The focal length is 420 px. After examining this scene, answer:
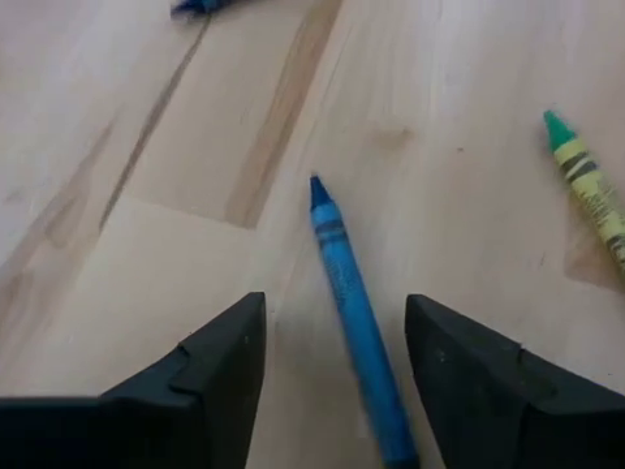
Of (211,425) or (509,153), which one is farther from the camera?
(509,153)

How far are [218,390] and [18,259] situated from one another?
91 mm

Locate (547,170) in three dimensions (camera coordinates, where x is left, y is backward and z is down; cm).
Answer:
(-7.3, -13.3, -2.0)

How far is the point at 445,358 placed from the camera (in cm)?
8.3

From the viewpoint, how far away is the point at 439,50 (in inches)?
5.95

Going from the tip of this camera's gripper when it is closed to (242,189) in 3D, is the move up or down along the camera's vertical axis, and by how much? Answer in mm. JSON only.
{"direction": "up", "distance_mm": 34}

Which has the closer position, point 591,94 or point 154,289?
point 154,289

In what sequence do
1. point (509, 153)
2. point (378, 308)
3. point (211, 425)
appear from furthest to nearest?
1. point (509, 153)
2. point (378, 308)
3. point (211, 425)

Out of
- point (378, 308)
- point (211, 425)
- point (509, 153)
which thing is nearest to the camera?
point (211, 425)

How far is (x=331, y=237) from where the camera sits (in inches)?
4.53

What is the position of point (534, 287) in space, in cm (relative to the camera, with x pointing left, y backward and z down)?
(-6.2, -11.8, 1.5)

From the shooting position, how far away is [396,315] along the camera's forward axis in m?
0.114

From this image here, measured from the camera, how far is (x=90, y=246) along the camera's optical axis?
0.392ft

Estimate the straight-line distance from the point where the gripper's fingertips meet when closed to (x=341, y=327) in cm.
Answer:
0.6

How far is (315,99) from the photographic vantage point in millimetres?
141

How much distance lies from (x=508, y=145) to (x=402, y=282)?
5.9 cm

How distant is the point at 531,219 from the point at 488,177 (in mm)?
18

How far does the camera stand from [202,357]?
0.226 ft

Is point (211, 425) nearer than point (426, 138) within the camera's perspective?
Yes

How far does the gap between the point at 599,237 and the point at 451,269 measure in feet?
0.149

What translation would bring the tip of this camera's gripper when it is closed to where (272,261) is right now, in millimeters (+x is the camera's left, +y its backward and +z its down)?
(18, -10, -13)

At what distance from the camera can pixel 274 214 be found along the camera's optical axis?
125 mm

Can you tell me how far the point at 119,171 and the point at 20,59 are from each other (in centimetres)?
6.3

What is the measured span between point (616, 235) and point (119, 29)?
0.578ft

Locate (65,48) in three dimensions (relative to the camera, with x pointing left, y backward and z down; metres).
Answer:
(0.089, -0.148, -0.067)

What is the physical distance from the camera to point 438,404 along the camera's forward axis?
0.087 metres

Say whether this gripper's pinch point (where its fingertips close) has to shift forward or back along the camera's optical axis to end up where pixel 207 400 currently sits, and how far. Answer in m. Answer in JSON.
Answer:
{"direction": "back", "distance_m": 0.052}
